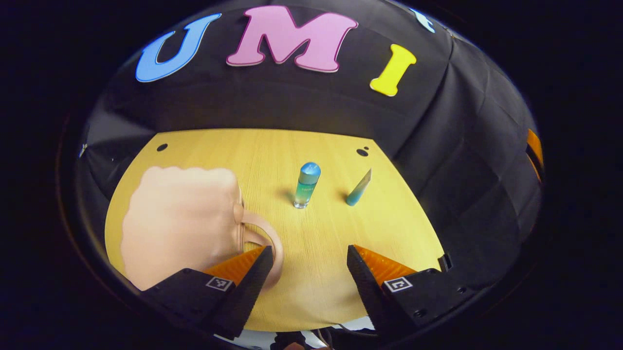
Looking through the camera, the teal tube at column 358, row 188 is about three hundred sixty-nine millimetres away.
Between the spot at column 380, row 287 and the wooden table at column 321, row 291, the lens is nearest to the spot at column 380, row 287.
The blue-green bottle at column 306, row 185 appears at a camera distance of three hundred sixteen millimetres.
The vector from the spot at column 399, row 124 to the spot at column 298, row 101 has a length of four hundred ninety-eight millimetres.
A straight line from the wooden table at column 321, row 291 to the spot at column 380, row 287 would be two hundred fifty millimetres long.
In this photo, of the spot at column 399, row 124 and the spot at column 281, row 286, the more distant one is the spot at column 399, row 124.
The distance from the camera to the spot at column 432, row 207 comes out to six hundred thirty-three millimetres.
